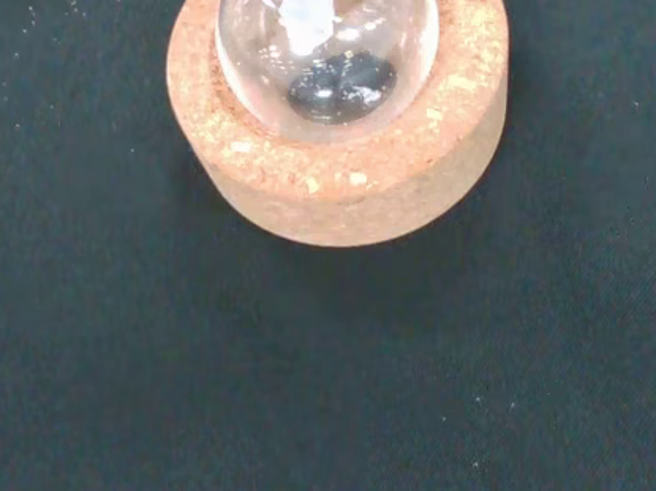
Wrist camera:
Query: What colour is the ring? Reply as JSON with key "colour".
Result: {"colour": "light brown"}
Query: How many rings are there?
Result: Just one
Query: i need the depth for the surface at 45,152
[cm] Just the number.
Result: 26
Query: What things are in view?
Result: A round clear glass object, a cork-like ring, a dark surface
